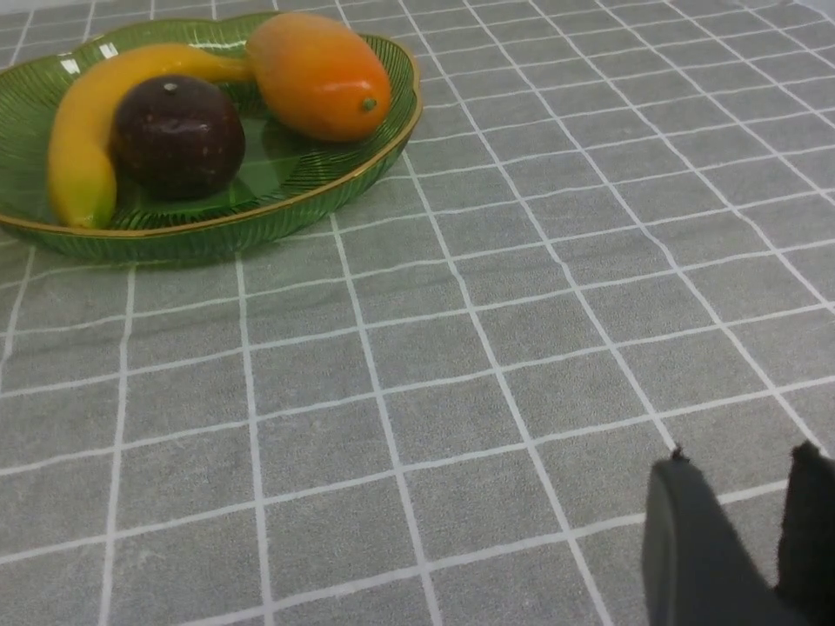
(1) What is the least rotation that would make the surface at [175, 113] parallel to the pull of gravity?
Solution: 61°.
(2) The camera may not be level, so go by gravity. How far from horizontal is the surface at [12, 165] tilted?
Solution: 46°.
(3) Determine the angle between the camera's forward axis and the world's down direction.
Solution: 50°.
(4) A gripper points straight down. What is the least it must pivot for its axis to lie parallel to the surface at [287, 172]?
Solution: 89°.
